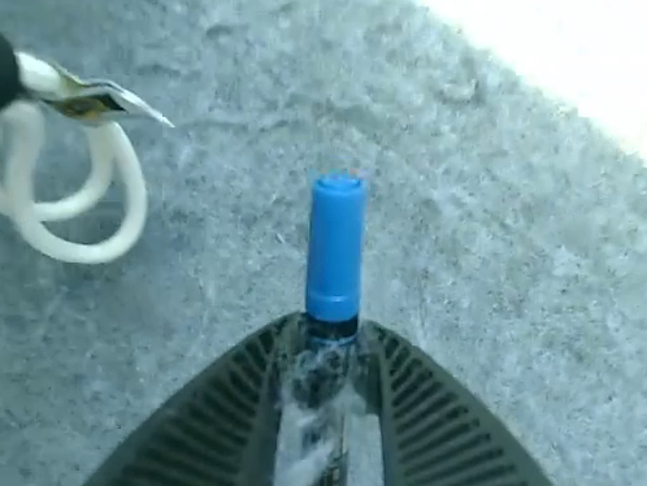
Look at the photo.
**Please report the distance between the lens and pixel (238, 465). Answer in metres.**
0.089 metres.

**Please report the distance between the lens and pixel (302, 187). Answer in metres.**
0.193 metres.

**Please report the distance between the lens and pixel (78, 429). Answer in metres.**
0.207 metres.

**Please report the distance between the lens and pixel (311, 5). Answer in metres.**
0.186 metres.

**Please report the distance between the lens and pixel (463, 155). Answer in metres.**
0.190 metres.

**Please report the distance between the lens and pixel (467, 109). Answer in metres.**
0.188 metres.

